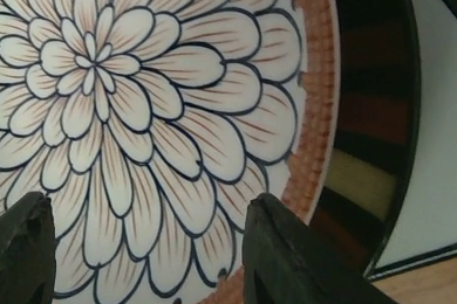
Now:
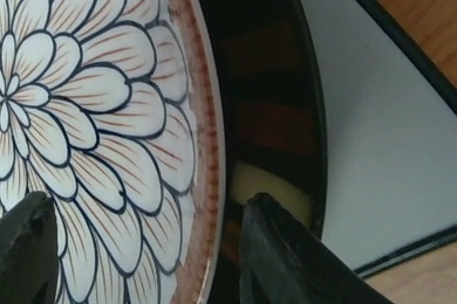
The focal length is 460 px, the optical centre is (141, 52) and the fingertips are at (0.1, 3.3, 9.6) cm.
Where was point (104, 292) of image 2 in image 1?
[168, 250]
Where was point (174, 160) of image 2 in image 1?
[264, 133]
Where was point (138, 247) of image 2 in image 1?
[211, 211]
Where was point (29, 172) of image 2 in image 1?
[105, 135]
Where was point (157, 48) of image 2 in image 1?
[264, 34]
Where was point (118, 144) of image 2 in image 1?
[203, 117]
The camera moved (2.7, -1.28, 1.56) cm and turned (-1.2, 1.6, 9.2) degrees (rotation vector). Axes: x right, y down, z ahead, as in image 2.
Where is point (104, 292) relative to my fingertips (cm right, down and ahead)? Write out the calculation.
Same point in image 1: (168, 250)
Lens distortion: small
Corrected for the turn = (168, 250) rotated by (1.2, -1.6, -9.2) degrees = (185, 233)
Disparity in x = 185 - 104 = 81 px
Pixels from centre = 185 - 141 = 44 px
Depth = (focal length · move right - pixels from centre · move ahead) / disparity = (460 · 2.7 - 44 · 1.56) / 81 = (1242 - 68.64) / 81 = 1173.36 / 81 = 14.5 cm
Right of the camera = (x - centre x) · depth / focal length = (104 - 141) · 14.5 / 460 = -1.2 cm
Down from the camera = (y - centre y) · depth / focal length = (292 - 52) · 14.5 / 460 = 7.6 cm
Offset = (right, down, depth) - fingertips = (-1.2, 7.6, 14.5) - (0.1, 3.3, 9.6) = (-1.3, 4.3, 4.9) cm
Between the fingers? no
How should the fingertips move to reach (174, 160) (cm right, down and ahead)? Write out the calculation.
Same point in image 1: (264, 133)
Lens distortion: small
Corrected for the turn = (264, 133) rotated by (1.2, -1.6, -9.2) degrees = (260, 103)
Disparity in x = 260 - 174 = 86 px
Pixels from centre = 260 - 141 = 119 px
Depth = (focal length · move right - pixels from centre · move ahead) / disparity = (460 · 2.7 - 119 · 1.56) / 86 = (1242 - 185.64) / 86 = 1056.36 / 86 = 12.3 cm
Right of the camera = (x - centre x) · depth / focal length = (174 - 141) · 12.3 / 460 = 0.9 cm
Down from the camera = (y - centre y) · depth / focal length = (160 - 52) · 12.3 / 460 = 2.9 cm
Offset = (right, down, depth) - fingertips = (0.9, 2.9, 12.3) - (0.1, 3.3, 9.6) = (0.8, -0.4, 2.7) cm
Between the fingers? no
